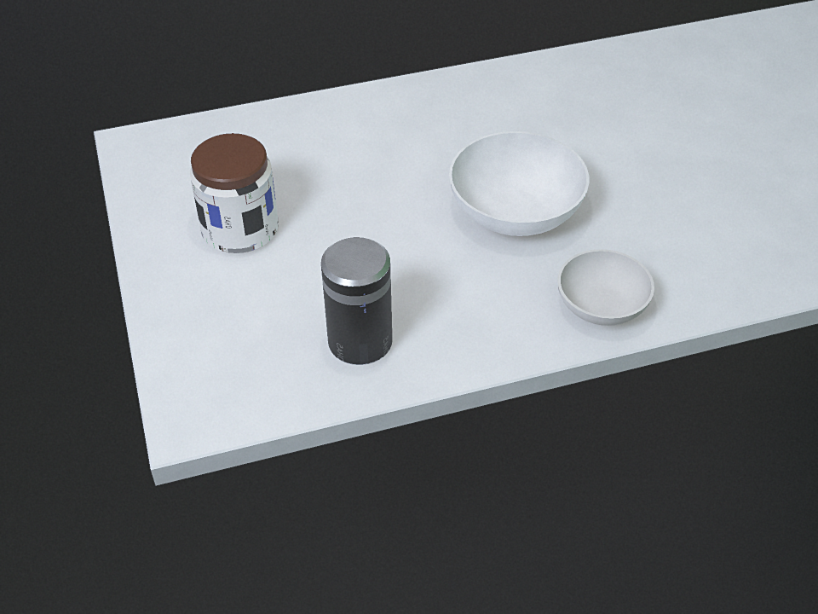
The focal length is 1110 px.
### Estimate the camera's range to the bowl seen at 605,286.
Options: 81.7 inches | 143.2 inches | 46.6 inches
46.6 inches

### How far away from the viewer does the jar seen at 233,193 sit?
Options: 45.7 inches | 22.3 inches | 93.6 inches
45.7 inches

### The spot at pixel 157,552 and the can seen at 357,300: which of them is farther from the lens?
Options: the spot at pixel 157,552 | the can seen at 357,300
the spot at pixel 157,552

### Between the spot at pixel 483,52 and the spot at pixel 567,276, which is at greater depth?
Options: the spot at pixel 567,276 | the spot at pixel 483,52
the spot at pixel 483,52

### Find the distance between the spot at pixel 618,298 and the camera.
Options: 46.1 inches | 83.9 inches
46.1 inches

